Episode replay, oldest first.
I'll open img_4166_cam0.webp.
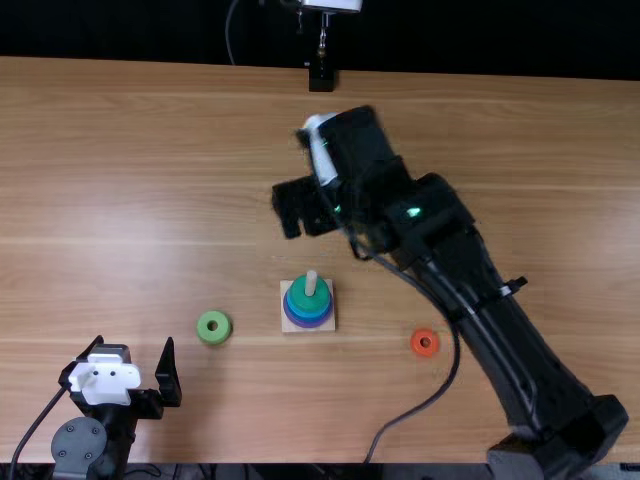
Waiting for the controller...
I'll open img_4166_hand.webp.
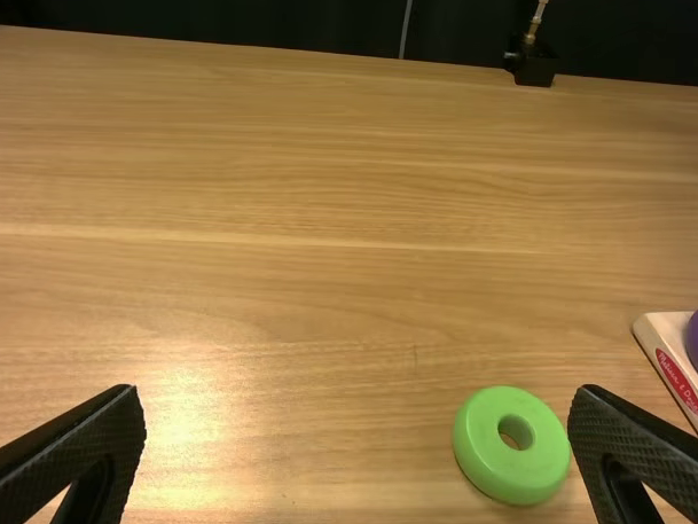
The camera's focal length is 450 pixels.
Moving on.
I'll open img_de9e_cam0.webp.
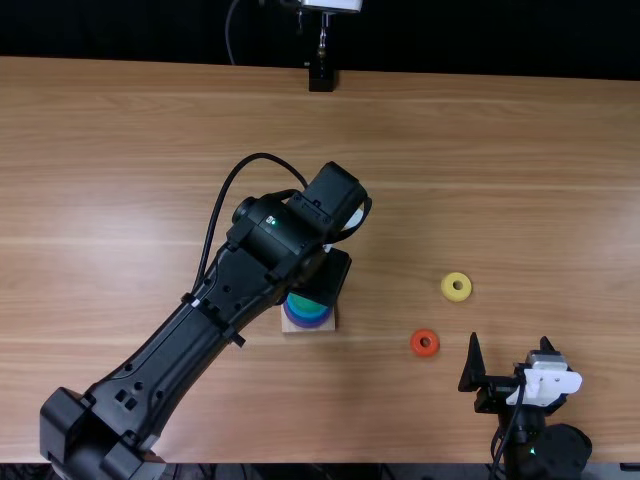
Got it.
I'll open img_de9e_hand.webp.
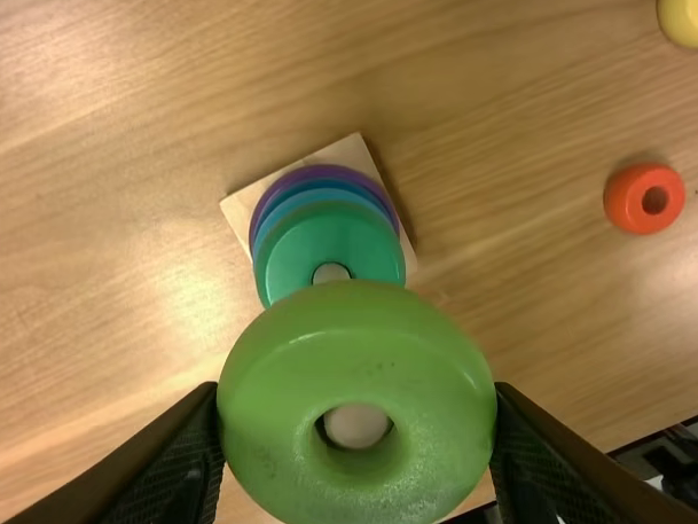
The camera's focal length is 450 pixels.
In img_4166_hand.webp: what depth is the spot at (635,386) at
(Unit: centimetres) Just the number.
25.0
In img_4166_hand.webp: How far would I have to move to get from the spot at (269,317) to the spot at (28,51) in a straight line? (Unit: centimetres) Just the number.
45.4
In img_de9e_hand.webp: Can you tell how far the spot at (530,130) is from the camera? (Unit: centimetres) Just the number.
26.1
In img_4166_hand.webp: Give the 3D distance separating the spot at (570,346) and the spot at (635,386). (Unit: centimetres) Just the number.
3.9
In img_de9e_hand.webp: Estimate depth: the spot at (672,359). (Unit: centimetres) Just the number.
31.1
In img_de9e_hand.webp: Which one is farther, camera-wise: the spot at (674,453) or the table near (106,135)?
spot at (674,453)
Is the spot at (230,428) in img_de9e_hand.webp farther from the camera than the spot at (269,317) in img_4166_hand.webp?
no
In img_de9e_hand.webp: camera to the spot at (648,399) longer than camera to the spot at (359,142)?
yes
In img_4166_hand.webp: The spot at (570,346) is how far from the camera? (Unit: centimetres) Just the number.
26.6
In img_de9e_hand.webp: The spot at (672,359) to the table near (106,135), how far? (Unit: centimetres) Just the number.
38.9
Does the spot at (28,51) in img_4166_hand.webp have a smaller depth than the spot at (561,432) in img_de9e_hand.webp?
no
